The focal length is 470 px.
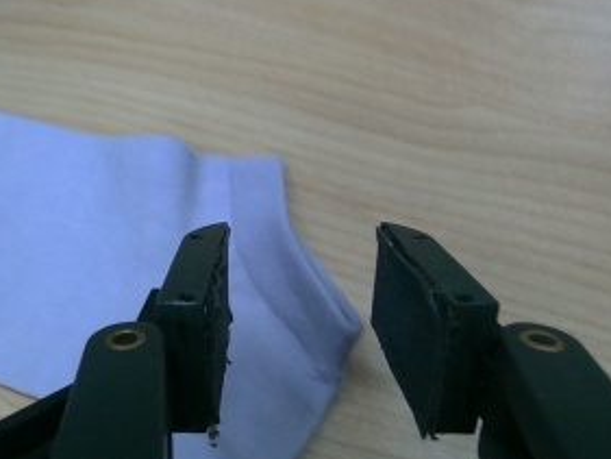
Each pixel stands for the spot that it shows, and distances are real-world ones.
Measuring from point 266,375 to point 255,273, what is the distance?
0.093 feet

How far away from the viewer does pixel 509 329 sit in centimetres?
7.2

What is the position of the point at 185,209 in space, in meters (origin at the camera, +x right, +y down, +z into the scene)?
(-0.038, -0.006, 0.145)

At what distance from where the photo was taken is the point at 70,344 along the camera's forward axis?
0.404ft

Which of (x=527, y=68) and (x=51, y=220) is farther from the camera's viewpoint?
(x=527, y=68)

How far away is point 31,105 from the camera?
0.533ft

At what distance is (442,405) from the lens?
76 mm

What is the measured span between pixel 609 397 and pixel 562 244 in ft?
0.314

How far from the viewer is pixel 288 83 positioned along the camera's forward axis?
0.171 meters

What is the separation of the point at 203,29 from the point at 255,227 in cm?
9.4

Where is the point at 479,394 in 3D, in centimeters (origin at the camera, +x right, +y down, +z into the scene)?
(2.7, 2.6, 7.6)

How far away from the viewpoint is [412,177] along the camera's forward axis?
154 millimetres

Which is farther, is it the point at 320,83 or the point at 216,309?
the point at 320,83

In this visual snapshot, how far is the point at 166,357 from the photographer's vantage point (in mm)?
63

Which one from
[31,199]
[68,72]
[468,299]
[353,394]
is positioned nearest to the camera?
[468,299]

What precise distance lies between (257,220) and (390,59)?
8.5cm

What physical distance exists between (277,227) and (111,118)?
0.075 metres

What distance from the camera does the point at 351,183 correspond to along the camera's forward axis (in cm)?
15.2

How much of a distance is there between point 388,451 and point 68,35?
0.185 m

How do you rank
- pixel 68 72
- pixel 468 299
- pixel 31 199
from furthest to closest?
1. pixel 68 72
2. pixel 31 199
3. pixel 468 299

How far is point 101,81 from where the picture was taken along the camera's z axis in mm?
169

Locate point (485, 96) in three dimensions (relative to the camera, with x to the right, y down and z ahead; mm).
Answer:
(63, -46, 172)
